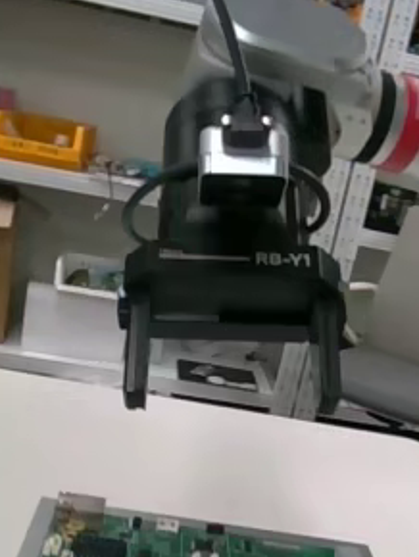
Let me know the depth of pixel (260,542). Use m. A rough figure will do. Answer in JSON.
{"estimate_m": 0.4}
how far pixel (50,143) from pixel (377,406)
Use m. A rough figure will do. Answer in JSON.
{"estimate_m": 1.5}
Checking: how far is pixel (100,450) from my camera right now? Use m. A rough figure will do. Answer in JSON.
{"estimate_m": 0.9}
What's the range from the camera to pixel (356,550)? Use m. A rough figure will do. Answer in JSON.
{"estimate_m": 0.4}
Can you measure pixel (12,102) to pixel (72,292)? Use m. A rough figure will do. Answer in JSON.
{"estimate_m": 0.7}
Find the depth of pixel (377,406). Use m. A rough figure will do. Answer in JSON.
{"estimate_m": 2.3}
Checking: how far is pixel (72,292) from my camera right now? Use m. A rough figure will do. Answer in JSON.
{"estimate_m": 2.7}
